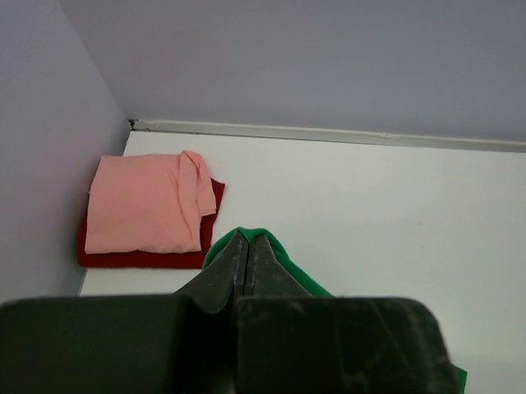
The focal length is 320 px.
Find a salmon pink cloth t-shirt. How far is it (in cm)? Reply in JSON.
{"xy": [134, 215], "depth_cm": 59.5}
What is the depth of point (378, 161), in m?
0.71
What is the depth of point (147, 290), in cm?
58.4
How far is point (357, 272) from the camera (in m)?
0.60
